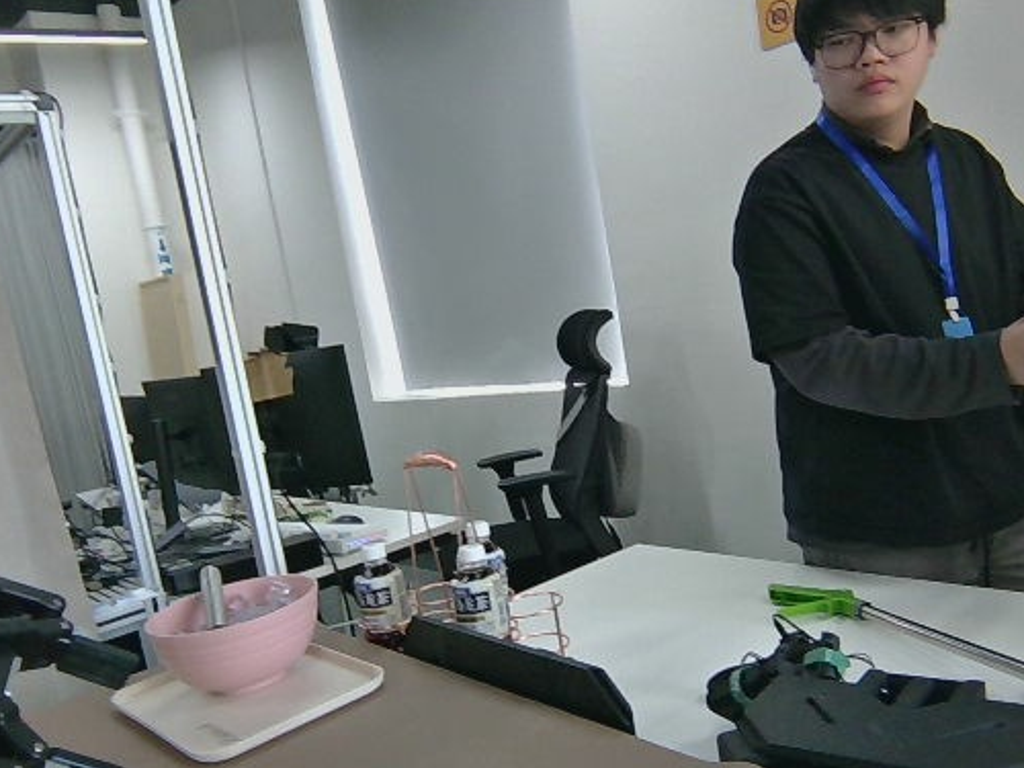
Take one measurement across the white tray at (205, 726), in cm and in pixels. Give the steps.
True span ≈ 21.8 cm
Edge pixels: (145, 725), (382, 680)
Span in the image = √((382 − 145)² + (725 − 680)²) = 241 px
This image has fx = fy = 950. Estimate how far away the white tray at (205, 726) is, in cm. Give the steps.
Distance = focal length × true span ÷ span in the image = 950 × 21.8 ÷ 241 = 85.9 cm
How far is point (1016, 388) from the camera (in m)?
1.048
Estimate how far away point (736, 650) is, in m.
1.061
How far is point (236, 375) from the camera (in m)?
1.224
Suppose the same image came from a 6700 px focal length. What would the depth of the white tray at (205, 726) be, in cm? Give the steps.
Distance = focal length × true span ÷ span in the image = 6700 × 21.8 ÷ 241 = 606.1 cm
